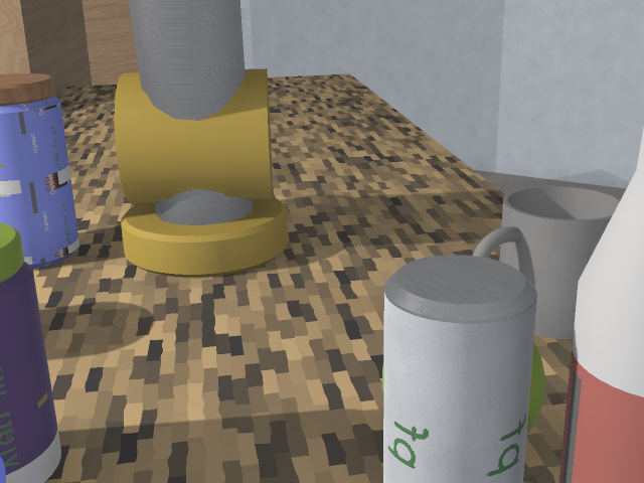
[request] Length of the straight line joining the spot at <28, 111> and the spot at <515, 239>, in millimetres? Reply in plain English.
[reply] Approximately 381 mm.
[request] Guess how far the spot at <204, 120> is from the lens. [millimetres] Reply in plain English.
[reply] Depth: 616 mm.
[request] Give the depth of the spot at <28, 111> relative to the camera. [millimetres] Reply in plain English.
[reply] 623 mm, roughly.
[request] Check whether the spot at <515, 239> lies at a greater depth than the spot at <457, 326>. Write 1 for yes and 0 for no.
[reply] 1
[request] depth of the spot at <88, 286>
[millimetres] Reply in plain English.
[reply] Roughly 628 mm from the viewpoint.
